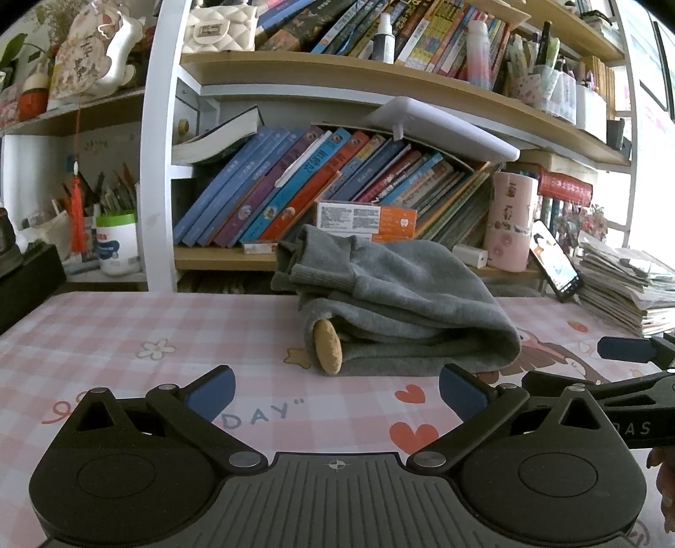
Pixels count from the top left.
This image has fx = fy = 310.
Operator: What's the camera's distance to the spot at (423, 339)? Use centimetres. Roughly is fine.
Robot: 27 cm
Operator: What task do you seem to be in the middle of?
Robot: I seem to be handling or folding a piece of grey cloth on a table.
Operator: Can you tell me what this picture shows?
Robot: It shows my open gripper in front of a bundled grey cloth on a pink checked table, with shelves of books behind it.
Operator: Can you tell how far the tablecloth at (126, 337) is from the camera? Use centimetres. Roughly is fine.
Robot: 27 cm
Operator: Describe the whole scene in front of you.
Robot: A soft grey cloth lies bunched on a table with a pink and white checked cover decorated with hearts and flowers. Behind it are white-framed shelves with wooden boards, filled with books, pens and other items, and a stack of papers sits on the right. My dark gripper jaws are open in the foreground, and part of another gripper and some fingertips show at the right edge.
